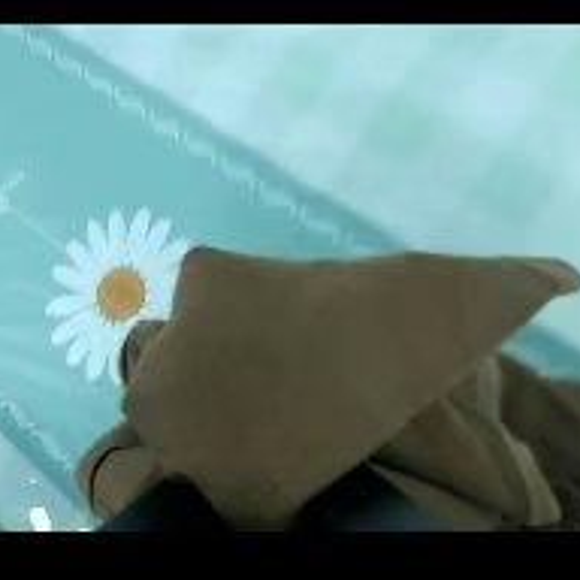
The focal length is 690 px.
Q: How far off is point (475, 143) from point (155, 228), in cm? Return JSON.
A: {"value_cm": 21.7}
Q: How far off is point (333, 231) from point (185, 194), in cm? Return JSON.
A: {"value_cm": 11.2}
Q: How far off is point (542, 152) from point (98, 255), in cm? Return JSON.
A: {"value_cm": 29.9}
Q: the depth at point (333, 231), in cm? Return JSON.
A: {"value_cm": 43.4}
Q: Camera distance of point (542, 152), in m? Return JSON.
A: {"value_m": 0.401}
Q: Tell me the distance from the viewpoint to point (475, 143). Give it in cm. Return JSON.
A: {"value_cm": 41.5}
